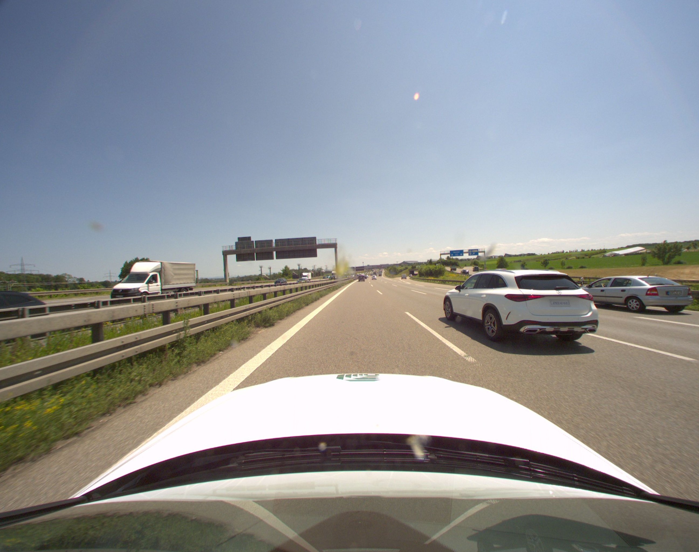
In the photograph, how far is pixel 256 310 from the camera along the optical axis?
8379 millimetres

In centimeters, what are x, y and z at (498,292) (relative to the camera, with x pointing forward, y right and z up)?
(601, 332, -40)

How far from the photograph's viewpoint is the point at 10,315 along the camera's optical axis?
15.7 feet

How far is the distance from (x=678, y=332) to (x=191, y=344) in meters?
11.4

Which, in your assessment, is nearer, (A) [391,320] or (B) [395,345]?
(B) [395,345]

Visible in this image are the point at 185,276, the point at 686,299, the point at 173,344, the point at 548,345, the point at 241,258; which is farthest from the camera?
the point at 241,258

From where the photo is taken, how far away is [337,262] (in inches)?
2129

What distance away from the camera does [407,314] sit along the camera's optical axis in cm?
1041

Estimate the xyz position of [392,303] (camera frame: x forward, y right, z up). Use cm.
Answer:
(1497, 220, -164)

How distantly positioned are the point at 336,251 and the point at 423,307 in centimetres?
4227

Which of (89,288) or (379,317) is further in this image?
(89,288)

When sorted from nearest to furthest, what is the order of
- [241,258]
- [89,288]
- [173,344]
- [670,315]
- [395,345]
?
1. [173,344]
2. [395,345]
3. [670,315]
4. [89,288]
5. [241,258]

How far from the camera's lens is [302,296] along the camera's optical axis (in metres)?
13.3

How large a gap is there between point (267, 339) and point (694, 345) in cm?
938

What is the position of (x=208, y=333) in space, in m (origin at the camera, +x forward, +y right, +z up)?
(5.95, -3.31, -1.32)

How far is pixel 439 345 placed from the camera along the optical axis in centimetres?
577

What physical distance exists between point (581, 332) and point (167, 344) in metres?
6.74

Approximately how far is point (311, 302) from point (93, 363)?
11.8 metres

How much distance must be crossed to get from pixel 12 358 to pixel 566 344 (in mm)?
8460

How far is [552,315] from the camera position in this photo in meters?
4.25

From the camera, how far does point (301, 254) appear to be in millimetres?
55849

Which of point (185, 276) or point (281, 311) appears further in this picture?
point (185, 276)

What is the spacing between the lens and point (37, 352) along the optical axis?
4319mm
